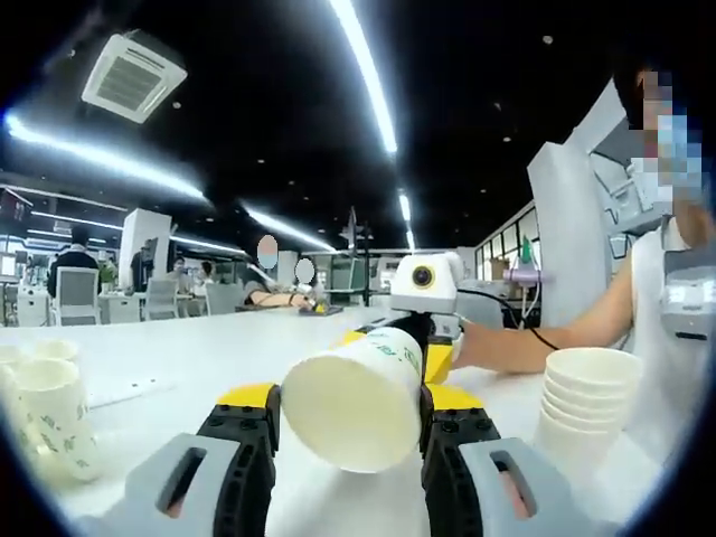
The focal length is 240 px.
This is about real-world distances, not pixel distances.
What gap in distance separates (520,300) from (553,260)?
70.5 cm

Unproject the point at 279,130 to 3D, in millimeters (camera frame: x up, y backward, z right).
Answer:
(1732, -2265, -878)

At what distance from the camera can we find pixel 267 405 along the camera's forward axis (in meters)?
0.084

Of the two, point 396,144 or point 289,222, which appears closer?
point 396,144

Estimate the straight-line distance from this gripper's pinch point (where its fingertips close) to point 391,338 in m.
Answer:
0.030

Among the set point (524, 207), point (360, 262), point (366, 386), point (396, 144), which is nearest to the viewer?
point (366, 386)

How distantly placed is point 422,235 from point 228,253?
4964 mm

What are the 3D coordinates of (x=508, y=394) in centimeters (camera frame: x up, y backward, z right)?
(-16.4, -26.0, 22.0)

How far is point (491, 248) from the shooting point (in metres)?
5.687

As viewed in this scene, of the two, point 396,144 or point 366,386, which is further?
point 396,144

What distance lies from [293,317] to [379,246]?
4696mm

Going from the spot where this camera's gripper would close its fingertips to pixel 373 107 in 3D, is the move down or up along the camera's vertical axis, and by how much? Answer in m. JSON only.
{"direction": "up", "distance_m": 1.651}

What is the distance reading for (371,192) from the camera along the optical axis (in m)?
3.992

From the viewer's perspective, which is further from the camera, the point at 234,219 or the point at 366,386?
the point at 234,219

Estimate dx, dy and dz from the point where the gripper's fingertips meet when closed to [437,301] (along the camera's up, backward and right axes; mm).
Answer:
(26, -136, 97)

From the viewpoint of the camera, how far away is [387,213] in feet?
15.761

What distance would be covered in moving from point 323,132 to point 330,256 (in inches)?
134.32

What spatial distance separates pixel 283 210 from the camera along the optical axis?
4590mm

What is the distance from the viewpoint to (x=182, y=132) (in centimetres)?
185.1

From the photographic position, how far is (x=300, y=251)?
5.732 meters

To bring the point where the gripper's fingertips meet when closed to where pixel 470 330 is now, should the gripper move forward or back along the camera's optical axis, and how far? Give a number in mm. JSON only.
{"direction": "forward", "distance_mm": 182}

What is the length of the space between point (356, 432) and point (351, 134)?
2.970 m

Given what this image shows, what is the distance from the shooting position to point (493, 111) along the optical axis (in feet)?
5.723

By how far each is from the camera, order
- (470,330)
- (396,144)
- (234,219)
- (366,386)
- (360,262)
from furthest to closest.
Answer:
(234,219) > (396,144) > (360,262) > (470,330) > (366,386)

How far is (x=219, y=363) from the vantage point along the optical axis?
1.299 feet

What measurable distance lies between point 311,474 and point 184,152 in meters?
3.590

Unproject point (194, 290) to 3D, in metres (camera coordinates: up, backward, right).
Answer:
(-0.144, -2.739, -2.213)
